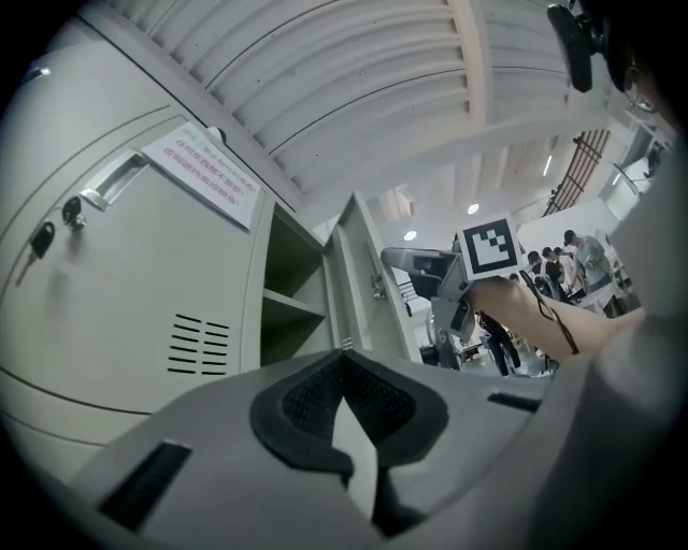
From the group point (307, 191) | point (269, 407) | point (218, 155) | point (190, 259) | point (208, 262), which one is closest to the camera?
point (269, 407)

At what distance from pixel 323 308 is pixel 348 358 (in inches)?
17.13

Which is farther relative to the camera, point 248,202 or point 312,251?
point 312,251

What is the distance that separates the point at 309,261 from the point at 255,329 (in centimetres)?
42.2

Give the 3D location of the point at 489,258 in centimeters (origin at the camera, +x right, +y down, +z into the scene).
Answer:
(16.0, -1.4, 14.0)

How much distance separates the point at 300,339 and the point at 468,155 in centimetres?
184.6

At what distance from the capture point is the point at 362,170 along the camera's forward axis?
1.25 meters

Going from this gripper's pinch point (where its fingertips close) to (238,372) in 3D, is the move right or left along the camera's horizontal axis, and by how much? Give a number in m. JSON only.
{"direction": "left", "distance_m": 0.136}

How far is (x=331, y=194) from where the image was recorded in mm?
1314

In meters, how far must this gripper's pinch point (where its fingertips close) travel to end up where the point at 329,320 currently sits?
0.40

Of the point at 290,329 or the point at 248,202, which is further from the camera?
the point at 290,329

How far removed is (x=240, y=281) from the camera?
217 mm

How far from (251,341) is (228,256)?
0.417 ft

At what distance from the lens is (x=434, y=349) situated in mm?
1225

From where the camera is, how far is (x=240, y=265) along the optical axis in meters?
0.23

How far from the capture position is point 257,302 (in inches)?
9.21

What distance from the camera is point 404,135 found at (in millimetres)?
1121

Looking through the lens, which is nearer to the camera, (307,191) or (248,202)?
(248,202)

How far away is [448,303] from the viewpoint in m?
0.20

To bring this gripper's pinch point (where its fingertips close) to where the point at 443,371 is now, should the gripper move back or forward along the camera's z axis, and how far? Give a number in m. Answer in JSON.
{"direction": "back", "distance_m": 0.042}

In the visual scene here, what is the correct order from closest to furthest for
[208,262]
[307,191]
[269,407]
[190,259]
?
[269,407]
[190,259]
[208,262]
[307,191]

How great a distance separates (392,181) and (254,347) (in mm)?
1473

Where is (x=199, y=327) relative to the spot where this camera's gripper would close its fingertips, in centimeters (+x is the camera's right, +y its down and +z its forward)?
(-16.8, 0.9, 3.2)

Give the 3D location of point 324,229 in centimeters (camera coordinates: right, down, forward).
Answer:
(-23.9, -55.3, 208.8)

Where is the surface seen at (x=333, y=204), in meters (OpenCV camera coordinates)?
(-0.076, -0.598, 1.391)

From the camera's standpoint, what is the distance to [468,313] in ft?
0.60

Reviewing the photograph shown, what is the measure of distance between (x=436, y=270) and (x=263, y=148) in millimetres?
1524
